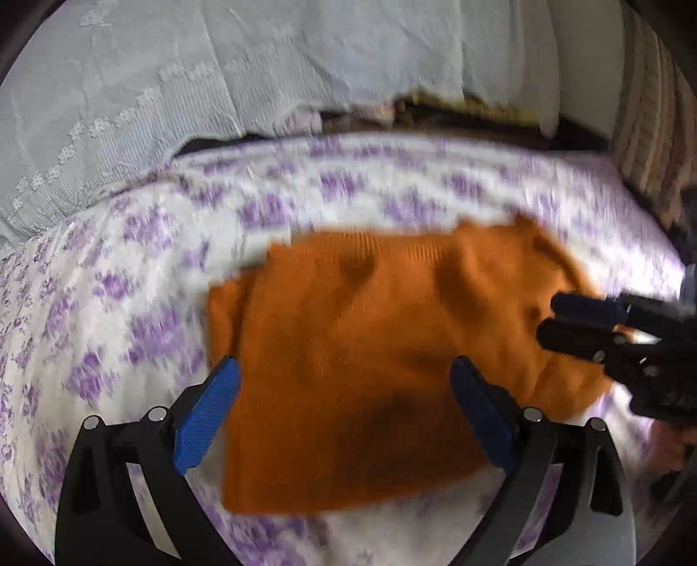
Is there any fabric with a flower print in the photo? Yes, there is.
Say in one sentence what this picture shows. An orange garment lies on flowery fabric, with a gripper's dark jaws with blue pads reaching in from the bottom of the view.
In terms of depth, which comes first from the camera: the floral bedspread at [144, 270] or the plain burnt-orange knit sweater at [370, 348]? The plain burnt-orange knit sweater, by the look of it.
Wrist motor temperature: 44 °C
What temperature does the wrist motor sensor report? The wrist motor is at 44 °C.
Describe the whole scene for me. A piece of orange clothing is spread on a white cloth with purple flowers, and a white lace-trimmed fabric hangs behind it. Black gripper jaws with blue pads come in from the bottom, and part of another dark gripper is visible on the right. A striped cloth can be seen in the upper right corner.
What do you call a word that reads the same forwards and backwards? It is called a palindrome.
